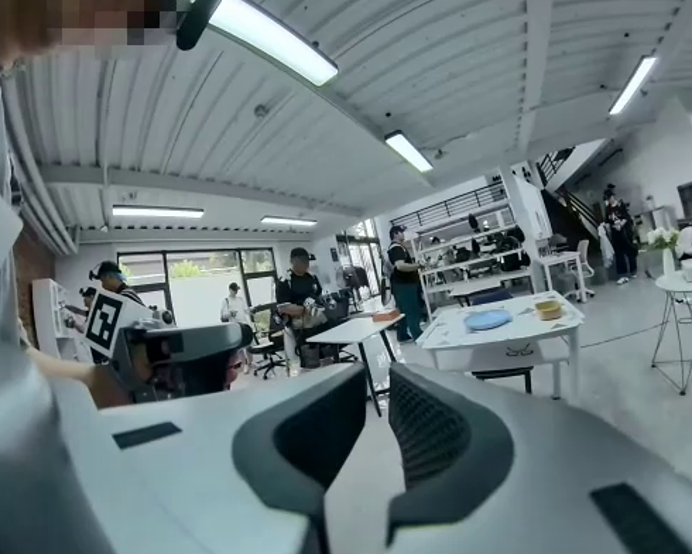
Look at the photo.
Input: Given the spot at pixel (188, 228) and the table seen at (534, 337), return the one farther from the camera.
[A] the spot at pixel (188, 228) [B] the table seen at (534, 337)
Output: A
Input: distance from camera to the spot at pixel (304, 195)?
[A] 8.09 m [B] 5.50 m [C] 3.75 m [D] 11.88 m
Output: C
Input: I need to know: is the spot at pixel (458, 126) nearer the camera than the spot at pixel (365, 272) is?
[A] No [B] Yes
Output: B
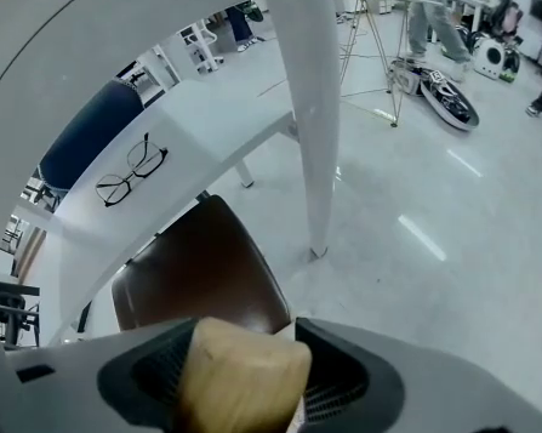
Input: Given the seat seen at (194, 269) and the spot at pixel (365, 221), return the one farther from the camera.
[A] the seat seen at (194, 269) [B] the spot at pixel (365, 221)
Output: B
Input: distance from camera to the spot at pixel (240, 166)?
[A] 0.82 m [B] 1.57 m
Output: A
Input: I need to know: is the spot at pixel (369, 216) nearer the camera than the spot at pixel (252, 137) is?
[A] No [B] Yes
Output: A
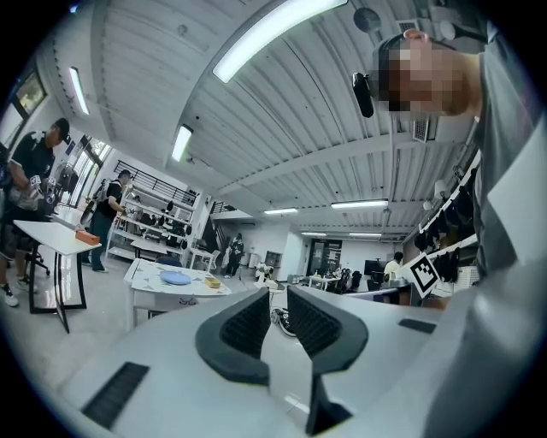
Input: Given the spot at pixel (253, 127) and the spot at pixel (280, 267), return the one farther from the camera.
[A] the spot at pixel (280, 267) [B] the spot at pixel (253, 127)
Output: A
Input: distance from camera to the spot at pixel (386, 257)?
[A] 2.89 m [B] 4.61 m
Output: B
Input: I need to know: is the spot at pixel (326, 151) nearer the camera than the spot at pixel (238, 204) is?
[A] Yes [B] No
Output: A
